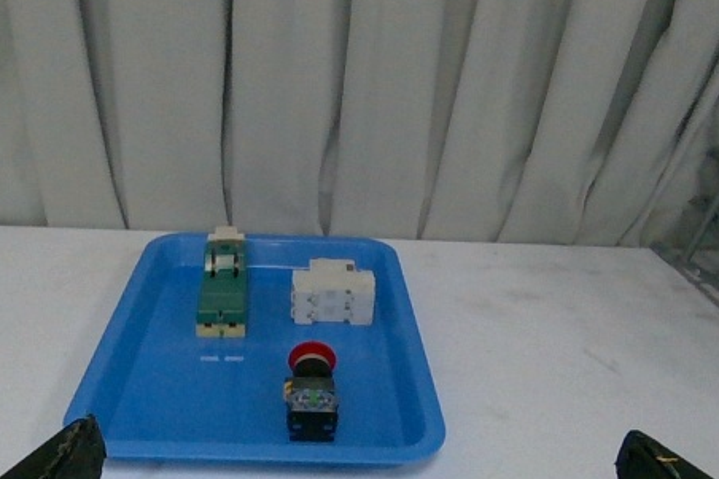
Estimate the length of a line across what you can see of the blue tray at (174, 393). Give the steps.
True span ~ 26.0 cm
Opposite edges: (99, 344), (424, 354)
Apparent span = sqrt((424 - 99)**2 + (354 - 344)**2) = 325 px
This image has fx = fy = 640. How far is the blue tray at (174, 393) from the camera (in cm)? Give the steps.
Depth = focal length * true span / apparent span = 640 * 26.0 / 325 = 51.2 cm
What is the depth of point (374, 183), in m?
0.711
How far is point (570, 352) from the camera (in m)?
0.572
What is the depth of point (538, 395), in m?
0.521
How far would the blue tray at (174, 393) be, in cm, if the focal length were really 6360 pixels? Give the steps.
Depth = focal length * true span / apparent span = 6360 * 26.0 / 325 = 508.8 cm
